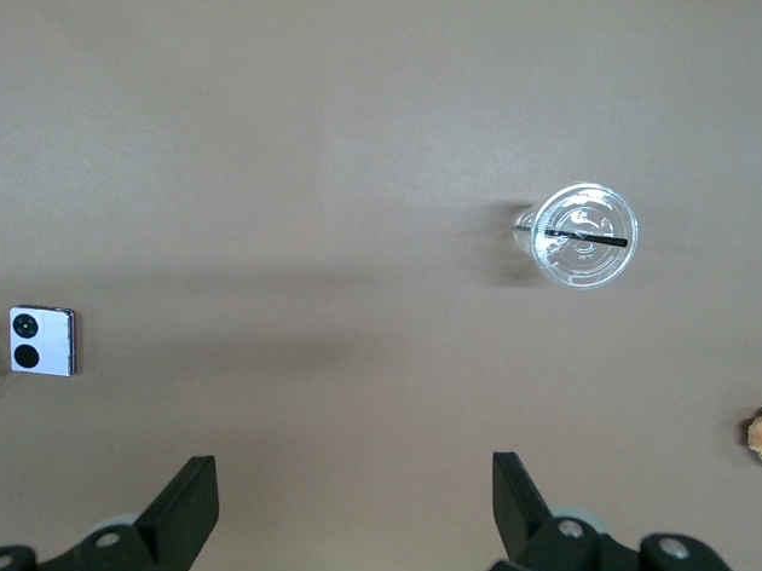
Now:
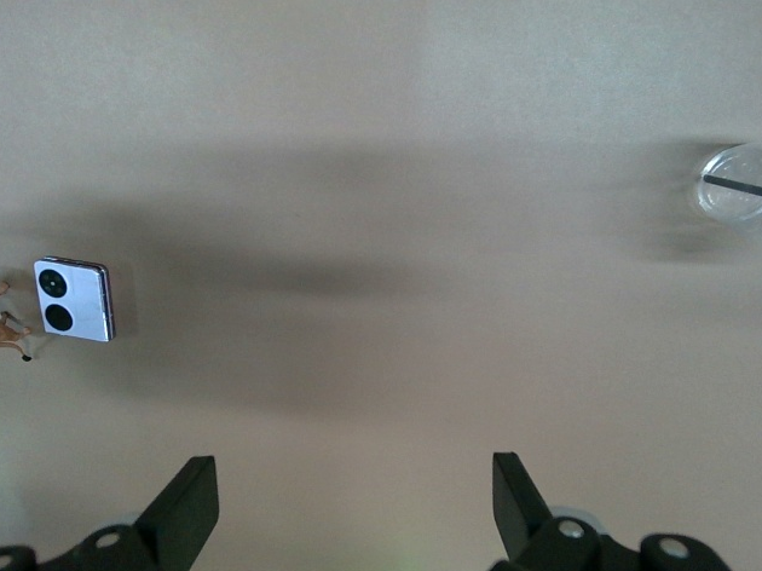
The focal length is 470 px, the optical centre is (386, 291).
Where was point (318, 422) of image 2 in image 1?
[252, 437]
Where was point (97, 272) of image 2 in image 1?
[66, 315]
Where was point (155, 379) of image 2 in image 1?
[109, 409]
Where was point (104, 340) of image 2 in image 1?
[66, 375]
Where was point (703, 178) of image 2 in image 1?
[516, 227]
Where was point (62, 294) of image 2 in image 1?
[32, 335]
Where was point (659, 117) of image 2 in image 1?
[483, 189]
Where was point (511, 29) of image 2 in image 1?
[381, 134]
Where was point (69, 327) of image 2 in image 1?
[35, 364]
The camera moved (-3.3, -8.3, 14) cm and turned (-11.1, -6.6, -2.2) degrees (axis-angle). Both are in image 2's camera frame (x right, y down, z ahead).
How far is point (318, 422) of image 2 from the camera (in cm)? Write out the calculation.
Same point in image 1: (252, 437)
Lens distortion: small
Corrected for the turn = (252, 437) rotated by (11.1, 6.6, 2.2) degrees = (310, 335)
Shift in y = 335 - 422 = -87 px
Pixels from centre = 335 - 291 = 44 px
Depth = (focal length * move down - pixels from centre * move ahead) / shift = (470 * (-8.3) - 44 * 14) / (-87) = (-3901 - 616) / (-87) = -4517 / (-87) = 51.9 cm
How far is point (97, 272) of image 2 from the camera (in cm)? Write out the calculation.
Same point in image 1: (66, 315)
Lens distortion: small
Corrected for the turn = (66, 315) rotated by (11.1, 6.6, 2.2) degrees = (138, 214)
Shift in y = 214 - 272 = -58 px
Pixels from centre = 214 - 291 = -77 px
Depth = (focal length * move down - pixels from centre * move ahead) / shift = (470 * (-8.3) - (-77) * 14) / (-58) = (-3901 - (-1078)) / (-58) = -2823 / (-58) = 48.7 cm
